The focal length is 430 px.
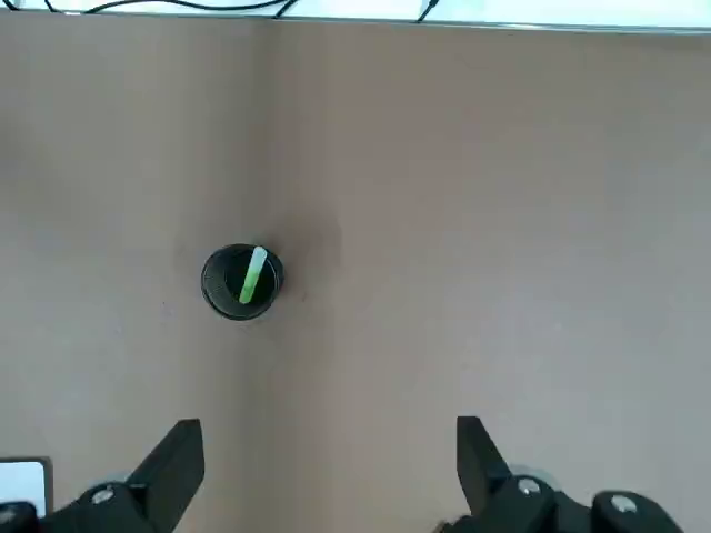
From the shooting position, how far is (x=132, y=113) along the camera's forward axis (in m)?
0.58

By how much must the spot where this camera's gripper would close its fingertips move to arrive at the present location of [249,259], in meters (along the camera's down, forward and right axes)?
(-0.066, 0.399, -0.130)

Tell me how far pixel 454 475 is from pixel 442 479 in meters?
0.02

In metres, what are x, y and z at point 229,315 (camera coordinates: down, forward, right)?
(0.056, 0.505, -0.150)

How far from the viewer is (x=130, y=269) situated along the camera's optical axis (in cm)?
58.9

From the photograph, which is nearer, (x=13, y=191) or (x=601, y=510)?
(x=601, y=510)

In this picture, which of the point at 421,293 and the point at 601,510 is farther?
the point at 421,293

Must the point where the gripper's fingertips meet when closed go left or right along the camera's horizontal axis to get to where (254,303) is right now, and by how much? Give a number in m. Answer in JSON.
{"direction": "left", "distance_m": 0.122}

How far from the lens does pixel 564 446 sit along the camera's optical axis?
619mm

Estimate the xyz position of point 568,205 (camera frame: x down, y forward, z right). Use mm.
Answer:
(-88, 604, 298)

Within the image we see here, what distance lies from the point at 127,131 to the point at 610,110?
26.35 inches

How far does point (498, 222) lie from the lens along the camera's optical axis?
602 millimetres

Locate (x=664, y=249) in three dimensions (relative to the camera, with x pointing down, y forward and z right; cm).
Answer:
(-2.8, 61.1, 44.1)

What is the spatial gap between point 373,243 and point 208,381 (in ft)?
0.99

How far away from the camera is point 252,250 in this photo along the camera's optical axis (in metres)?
0.54

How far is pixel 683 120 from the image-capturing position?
1.980 feet

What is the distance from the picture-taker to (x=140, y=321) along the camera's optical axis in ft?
1.95

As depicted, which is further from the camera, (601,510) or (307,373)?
(307,373)

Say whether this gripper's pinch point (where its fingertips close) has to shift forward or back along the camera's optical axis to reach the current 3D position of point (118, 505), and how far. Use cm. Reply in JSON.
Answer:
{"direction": "back", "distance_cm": 6.4}

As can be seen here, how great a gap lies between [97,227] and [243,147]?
0.23 metres

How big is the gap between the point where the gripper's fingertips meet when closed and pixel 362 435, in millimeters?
491

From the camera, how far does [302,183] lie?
0.59 meters

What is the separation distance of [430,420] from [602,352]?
267 mm

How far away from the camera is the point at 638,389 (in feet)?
2.03

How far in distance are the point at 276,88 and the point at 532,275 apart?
0.44m
